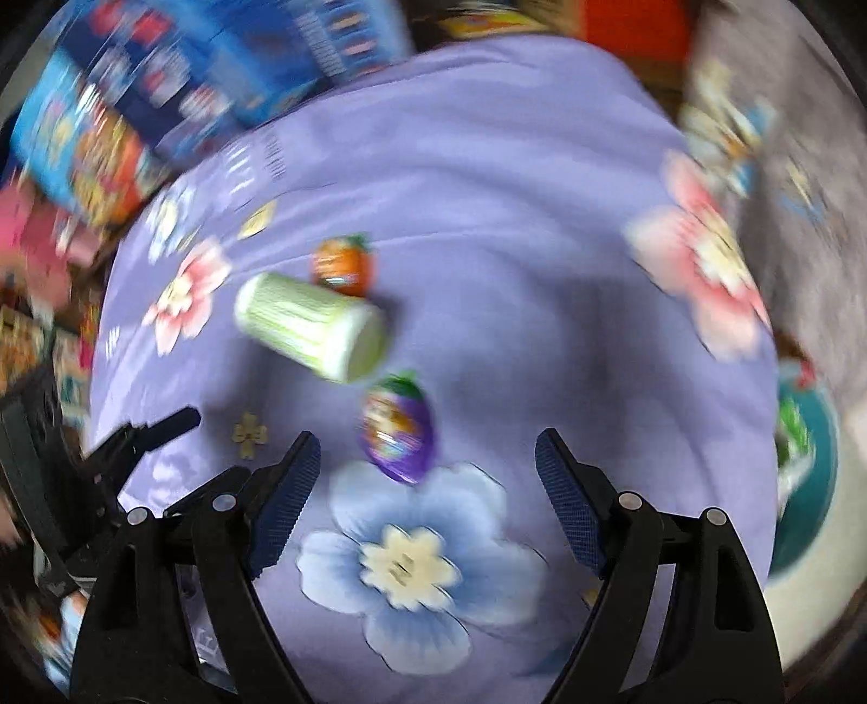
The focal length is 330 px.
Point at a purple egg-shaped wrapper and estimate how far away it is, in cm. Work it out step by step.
Location: (398, 430)
Opposite edges: (362, 432), (433, 428)
Apparent size = sqrt((433 - 362)**2 + (432 - 428)**2) = 71 px
Actual size ~ 4.4 cm
Depth = focal length * actual size / apparent size = 330 * 4.4 / 71 = 20.5 cm
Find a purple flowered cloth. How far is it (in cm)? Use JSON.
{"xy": [515, 270], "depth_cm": 22.2}
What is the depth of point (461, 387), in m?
0.209
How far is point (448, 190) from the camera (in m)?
0.252
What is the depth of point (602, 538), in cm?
6.1
